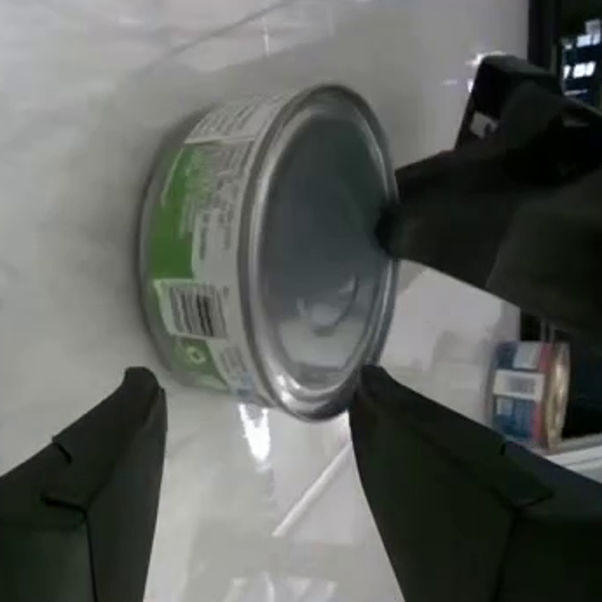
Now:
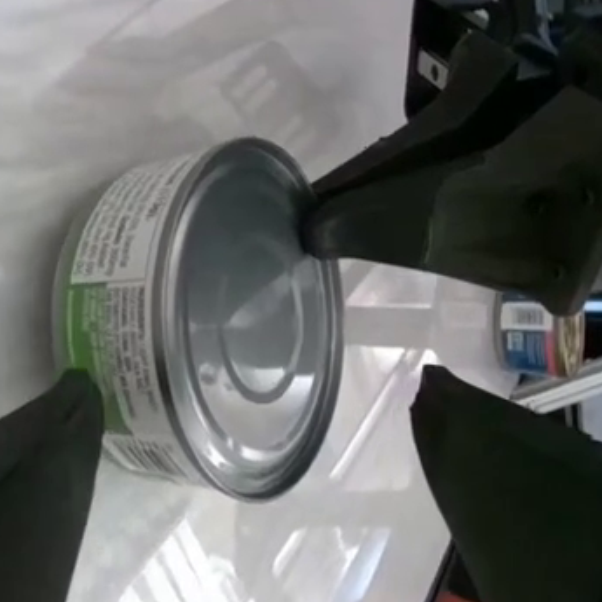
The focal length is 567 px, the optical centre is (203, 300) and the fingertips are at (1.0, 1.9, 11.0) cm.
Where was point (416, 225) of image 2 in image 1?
[487, 246]
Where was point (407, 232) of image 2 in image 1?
[478, 251]
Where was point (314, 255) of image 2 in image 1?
[387, 250]
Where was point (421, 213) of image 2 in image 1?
[495, 234]
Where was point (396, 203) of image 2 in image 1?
[475, 218]
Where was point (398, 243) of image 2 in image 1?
[468, 260]
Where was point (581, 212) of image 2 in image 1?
out of view
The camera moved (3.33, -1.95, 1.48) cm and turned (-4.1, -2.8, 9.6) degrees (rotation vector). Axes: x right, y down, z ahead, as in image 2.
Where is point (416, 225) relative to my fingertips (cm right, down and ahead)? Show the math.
Same point in image 1: (487, 246)
Lens distortion: small
Corrected for the turn = (487, 246) rotated by (4.1, 2.8, -9.6) degrees = (509, 152)
Shift in x = 509 - 416 = 93 px
Pixels from centre = 509 - 203 = 306 px
Depth = (focal length · move right - pixels from centre · move ahead) / shift = (567 · 3.33 - 306 · 1.48) / 93 = (1888.11 - 452.88) / 93 = 1435.23 / 93 = 15.4 cm
Right of the camera = (x - centre x) · depth / focal length = (416 - 203) · 15.4 / 567 = 5.8 cm
Down from the camera = (y - centre y) · depth / focal length = (225 - 300) · 15.4 / 567 = -2.0 cm
From the fingertips = (right, down, depth) - fingertips = (5.8, -2.0, 15.4) - (1.0, 1.9, 11.0) = (4.8, -3.9, 4.4) cm
Between the fingers? no
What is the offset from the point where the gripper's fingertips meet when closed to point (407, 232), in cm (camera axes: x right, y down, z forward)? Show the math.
Same point in image 1: (478, 251)
Lens distortion: small
Corrected for the turn = (478, 251) rotated by (4.1, 2.8, -9.6) degrees = (500, 159)
Shift in x = 500 - 407 = 93 px
Pixels from centre = 500 - 203 = 297 px
Depth = (focal length · move right - pixels from centre · move ahead) / shift = (567 · 3.33 - 297 · 1.48) / 93 = (1888.11 - 439.56) / 93 = 1448.55 / 93 = 15.6 cm
Right of the camera = (x - centre x) · depth / focal length = (407 - 203) · 15.6 / 567 = 5.6 cm
Down from the camera = (y - centre y) · depth / focal length = (232 - 300) · 15.6 / 567 = -1.9 cm
From the fingertips = (right, down, depth) - fingertips = (5.6, -1.9, 15.6) - (1.0, 1.9, 11.0) = (4.6, -3.8, 4.6) cm
Between the fingers? no
